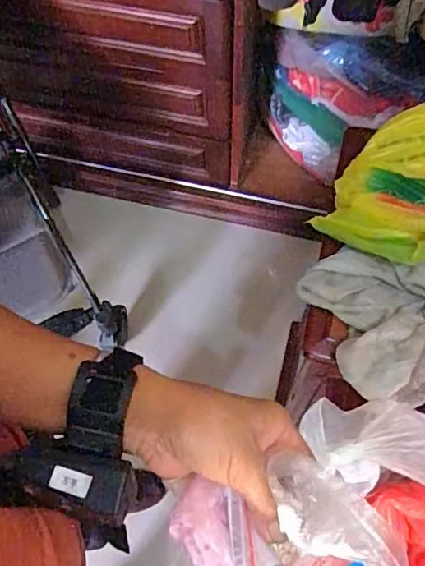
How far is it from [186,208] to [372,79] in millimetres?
636

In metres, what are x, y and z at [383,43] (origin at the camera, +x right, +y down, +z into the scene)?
(0.379, -0.530, 1.123)

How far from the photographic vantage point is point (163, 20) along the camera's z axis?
3.596ft

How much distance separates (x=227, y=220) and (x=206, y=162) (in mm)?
192

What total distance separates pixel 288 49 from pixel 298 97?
0.126 meters

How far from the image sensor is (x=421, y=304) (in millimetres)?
569

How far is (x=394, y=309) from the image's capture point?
557 millimetres

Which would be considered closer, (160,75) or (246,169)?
(160,75)

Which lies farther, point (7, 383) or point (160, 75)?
point (160, 75)

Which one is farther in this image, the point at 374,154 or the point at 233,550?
the point at 374,154

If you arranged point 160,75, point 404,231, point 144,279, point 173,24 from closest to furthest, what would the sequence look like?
point 404,231 → point 173,24 → point 160,75 → point 144,279

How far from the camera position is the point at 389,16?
1.051m

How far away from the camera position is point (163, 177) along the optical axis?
4.934 feet

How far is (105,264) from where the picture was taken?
4.991ft

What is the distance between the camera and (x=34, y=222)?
40.50 inches

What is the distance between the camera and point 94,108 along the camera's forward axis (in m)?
1.366

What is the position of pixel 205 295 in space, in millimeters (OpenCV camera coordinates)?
(-21, 36, 1486)

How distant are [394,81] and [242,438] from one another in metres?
1.104

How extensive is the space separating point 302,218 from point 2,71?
88.7 cm

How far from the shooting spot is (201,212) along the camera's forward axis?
155.8cm

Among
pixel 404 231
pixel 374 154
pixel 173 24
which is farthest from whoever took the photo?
pixel 173 24

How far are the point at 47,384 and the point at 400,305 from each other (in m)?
0.406

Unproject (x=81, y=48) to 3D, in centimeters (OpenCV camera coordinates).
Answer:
(-30.7, -55.3, 120.7)
